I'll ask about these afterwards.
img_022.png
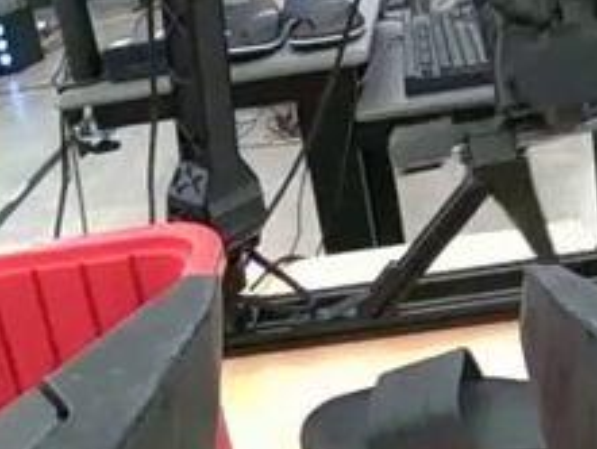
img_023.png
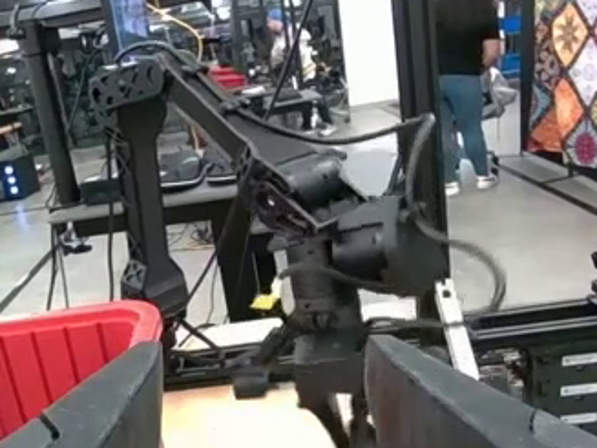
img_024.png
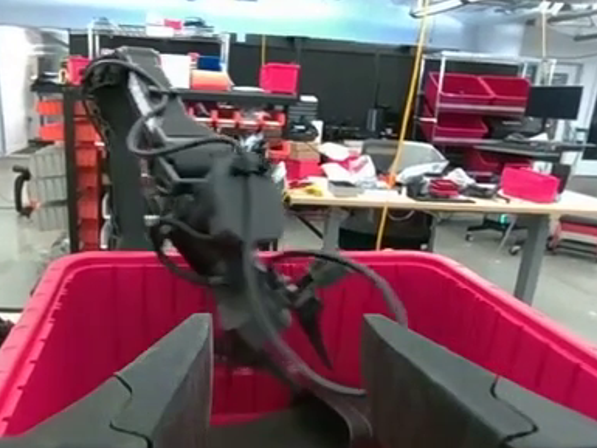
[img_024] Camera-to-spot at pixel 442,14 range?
About 549.2cm.
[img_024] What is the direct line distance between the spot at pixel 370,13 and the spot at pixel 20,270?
Looks like 407.9cm.
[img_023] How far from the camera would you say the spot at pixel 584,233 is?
Looks like 332.8cm.
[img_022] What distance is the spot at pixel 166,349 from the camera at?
Close to 8.1cm.
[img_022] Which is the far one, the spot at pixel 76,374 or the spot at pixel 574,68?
I think the spot at pixel 574,68.
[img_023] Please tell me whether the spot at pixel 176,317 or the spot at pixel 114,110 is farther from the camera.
The spot at pixel 176,317 is the more distant one.
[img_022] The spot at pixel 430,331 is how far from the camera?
78.0cm or so.
